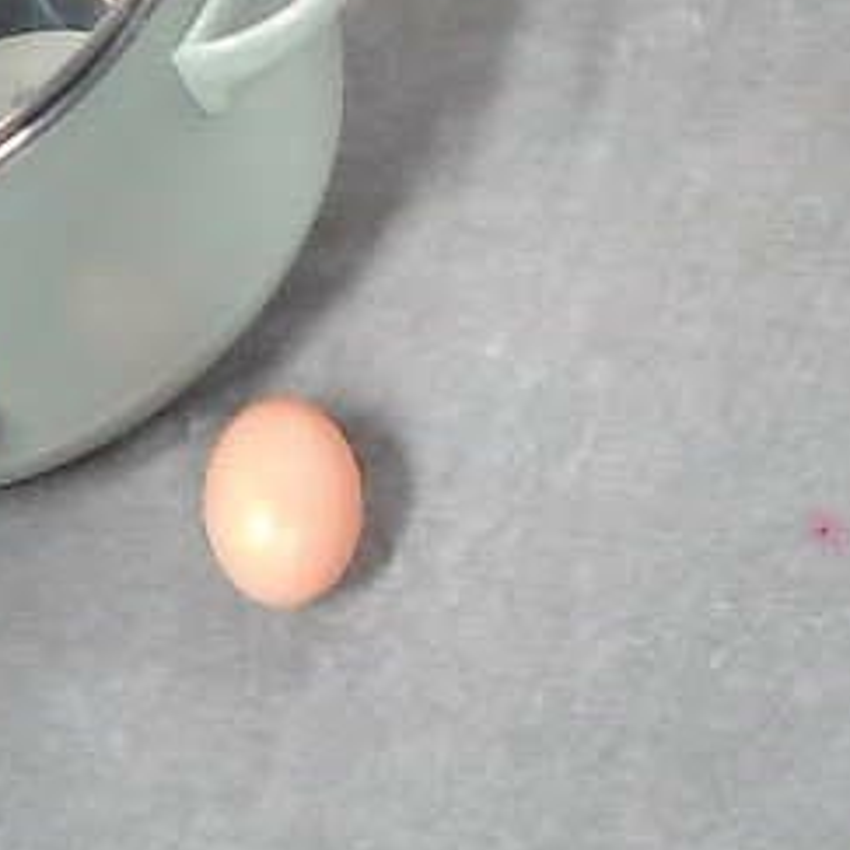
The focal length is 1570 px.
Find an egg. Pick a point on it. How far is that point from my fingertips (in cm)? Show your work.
Where the fingertips would meet: pixel (372, 687), depth: about 13.4 cm
Egg: pixel (281, 505), depth: about 40.8 cm
Forward = object depth - fingertip depth = 40.8 - 13.4 = 27.4 cm
Right of the fingertips: about -2.4 cm
Down from the fingertips: about 0.6 cm
Total distance = sqrt(forward^2 + right^2 + down^2) = sqrt(27.4^2 + (-2.4)^2 + 0.6^2) = 27.5 cm
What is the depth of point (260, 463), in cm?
41.4
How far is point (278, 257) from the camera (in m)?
0.45
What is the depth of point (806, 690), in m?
0.39
